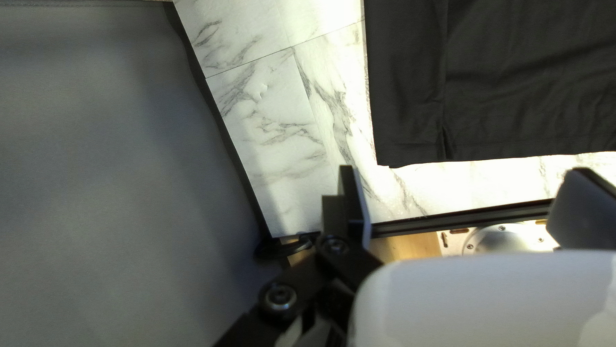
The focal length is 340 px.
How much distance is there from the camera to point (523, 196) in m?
0.51

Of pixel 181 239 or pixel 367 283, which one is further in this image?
pixel 181 239

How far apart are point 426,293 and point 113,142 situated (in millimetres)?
453

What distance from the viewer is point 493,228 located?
0.52 metres

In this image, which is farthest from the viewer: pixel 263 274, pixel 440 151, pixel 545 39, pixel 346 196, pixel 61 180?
pixel 263 274

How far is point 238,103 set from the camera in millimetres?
569

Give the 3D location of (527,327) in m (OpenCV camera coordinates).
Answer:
(0.041, 0.027, 0.066)

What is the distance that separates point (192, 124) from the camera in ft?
1.85

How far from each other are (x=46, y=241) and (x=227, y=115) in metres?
0.32

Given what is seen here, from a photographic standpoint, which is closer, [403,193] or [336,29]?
[336,29]

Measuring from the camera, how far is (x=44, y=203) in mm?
352

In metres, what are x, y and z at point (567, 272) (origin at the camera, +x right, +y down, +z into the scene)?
(0.057, 0.020, 0.078)

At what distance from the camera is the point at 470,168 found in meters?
0.51

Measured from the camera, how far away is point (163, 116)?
0.51 meters

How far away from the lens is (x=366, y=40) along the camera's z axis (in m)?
0.47

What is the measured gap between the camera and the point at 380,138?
51.9 centimetres

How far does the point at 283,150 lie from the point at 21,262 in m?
0.36

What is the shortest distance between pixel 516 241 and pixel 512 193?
68mm

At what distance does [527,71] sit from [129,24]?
0.53 metres

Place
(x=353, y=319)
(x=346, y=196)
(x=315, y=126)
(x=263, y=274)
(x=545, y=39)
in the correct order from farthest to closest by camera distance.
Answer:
(x=263, y=274)
(x=315, y=126)
(x=545, y=39)
(x=346, y=196)
(x=353, y=319)

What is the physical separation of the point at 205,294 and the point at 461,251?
1.319ft

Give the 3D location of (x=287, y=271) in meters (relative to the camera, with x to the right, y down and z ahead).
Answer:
(-0.007, 0.026, 0.106)
